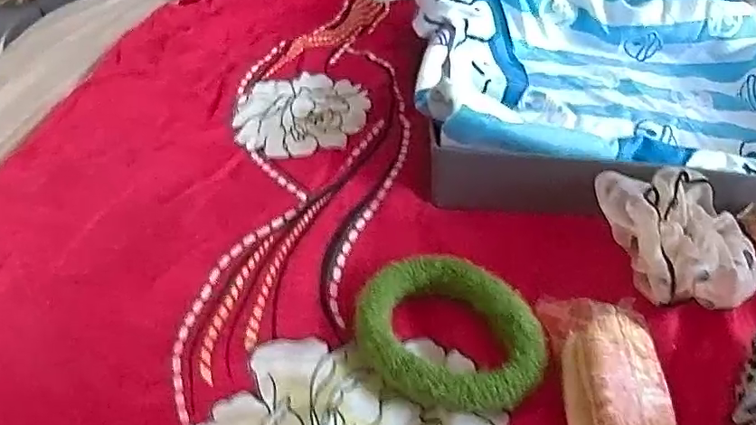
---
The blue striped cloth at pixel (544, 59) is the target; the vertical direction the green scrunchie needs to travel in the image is up.
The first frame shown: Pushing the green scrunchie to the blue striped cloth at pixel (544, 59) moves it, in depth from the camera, farther
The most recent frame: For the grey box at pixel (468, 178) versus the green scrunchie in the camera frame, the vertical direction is up.
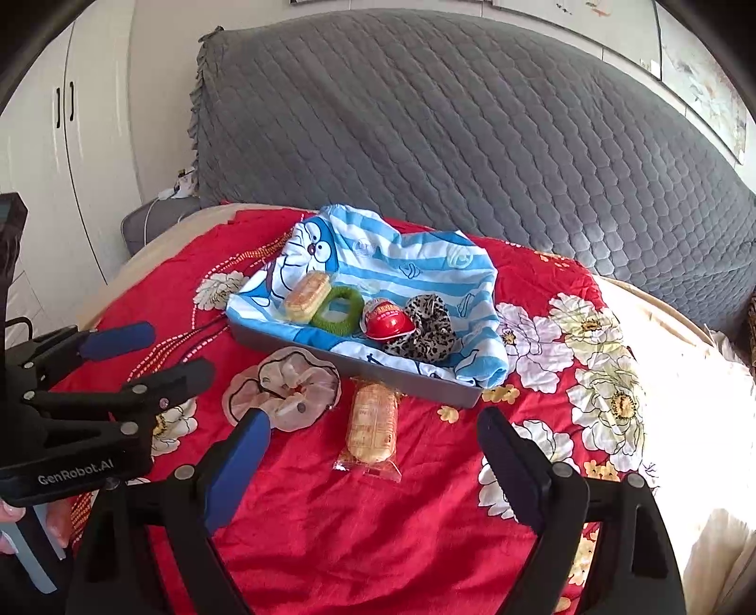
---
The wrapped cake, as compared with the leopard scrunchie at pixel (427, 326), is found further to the left in the image.
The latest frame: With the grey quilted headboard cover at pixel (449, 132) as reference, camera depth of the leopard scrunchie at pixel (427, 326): closer.
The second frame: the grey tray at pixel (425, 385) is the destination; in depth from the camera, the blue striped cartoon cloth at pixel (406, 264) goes closer
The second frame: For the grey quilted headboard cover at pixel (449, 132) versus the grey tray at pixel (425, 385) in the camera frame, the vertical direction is up.
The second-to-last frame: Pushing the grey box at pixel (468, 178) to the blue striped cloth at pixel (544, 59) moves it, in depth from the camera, farther
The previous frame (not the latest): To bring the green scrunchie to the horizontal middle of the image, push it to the left.
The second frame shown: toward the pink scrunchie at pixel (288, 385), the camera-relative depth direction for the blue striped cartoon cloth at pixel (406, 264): closer
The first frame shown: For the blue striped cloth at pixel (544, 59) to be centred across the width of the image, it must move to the left.
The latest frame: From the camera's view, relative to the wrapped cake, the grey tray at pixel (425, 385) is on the right.
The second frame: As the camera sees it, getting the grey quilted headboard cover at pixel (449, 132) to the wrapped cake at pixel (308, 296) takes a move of 9.6 inches to the left, 15.4 inches down and 6.7 inches back.
